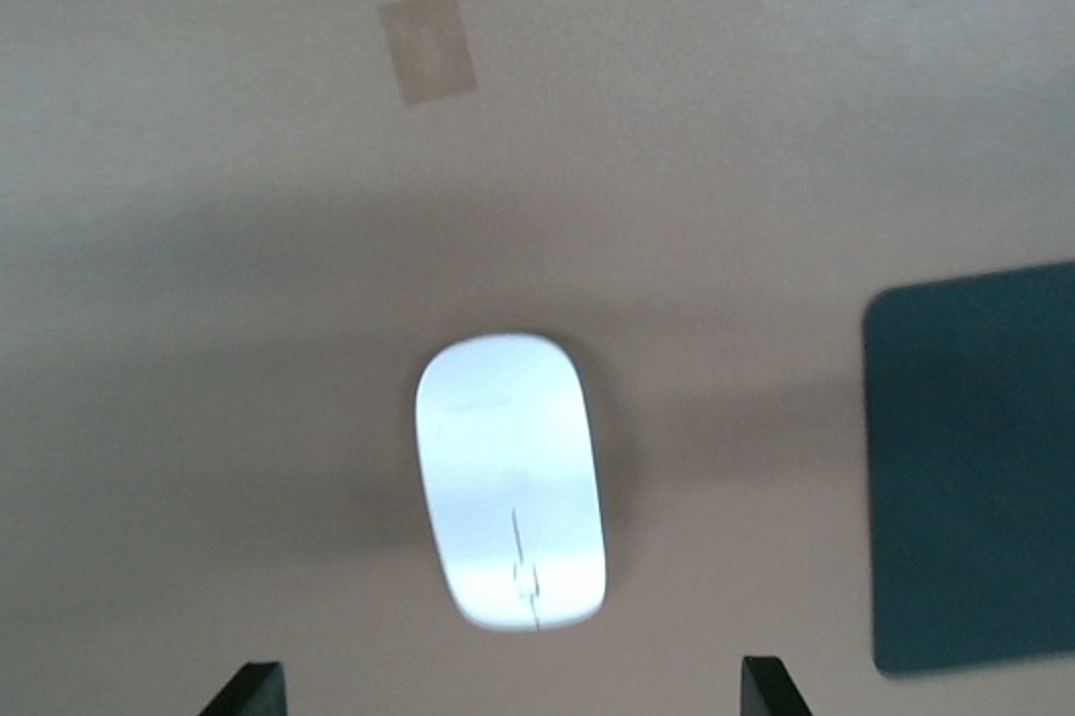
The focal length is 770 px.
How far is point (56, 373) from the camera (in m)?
0.265
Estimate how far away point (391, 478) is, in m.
0.279
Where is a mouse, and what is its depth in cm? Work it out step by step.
Location: (500, 403)
Opposite edges: (425, 494), (594, 471)
Size in pixels = √((594 − 425)² + (494 − 471)²) = 171 px
True size ≈ 5.9 cm
Distance from the camera = focal length × true size / size in pixels = 770 × 5.9 / 171 = 26.6 cm
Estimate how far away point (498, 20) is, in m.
0.231
